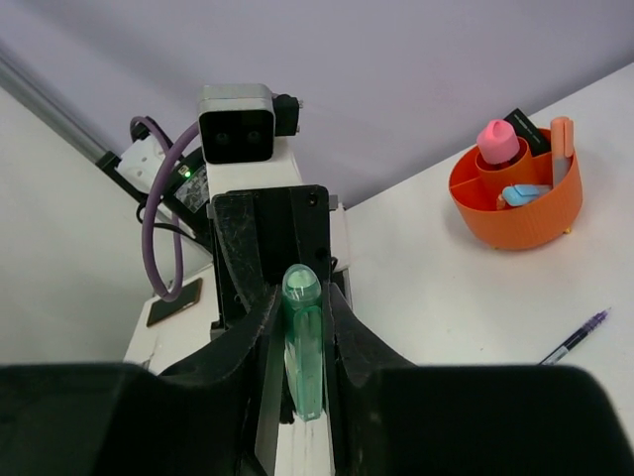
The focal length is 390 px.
> Distance of point (541, 33) from the lens in inches? Tell me briefly.
I'd say 23.5 inches.
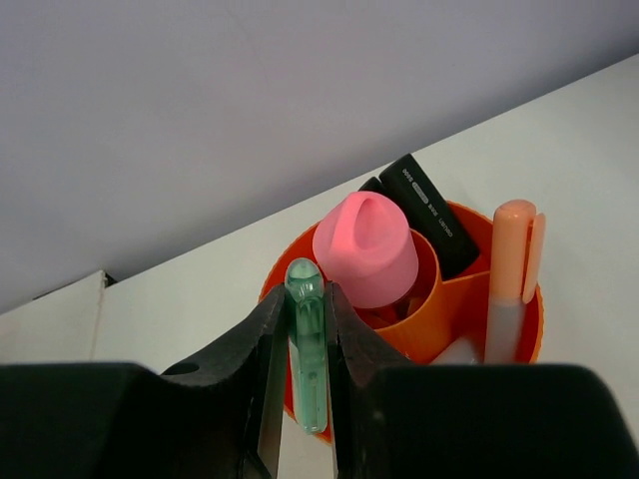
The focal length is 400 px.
> Distance of point (428, 344) from the lens in inches? Tell me briefly.
I'd say 7.2 inches.
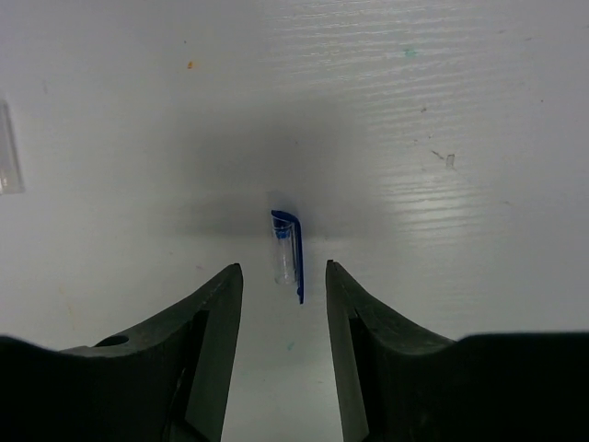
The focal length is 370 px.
> Distance of point (328, 215) from the lens in inches? Tell me briefly.
I'd say 6.5 inches.
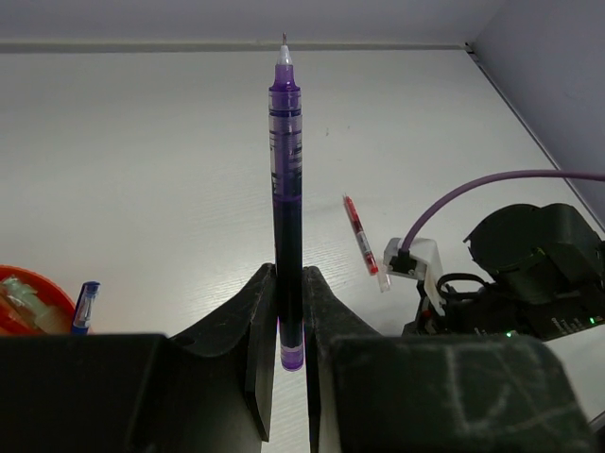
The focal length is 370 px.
> Distance of point (432, 176) from the lens in inches? Tell me briefly.
I'd say 23.8 inches.
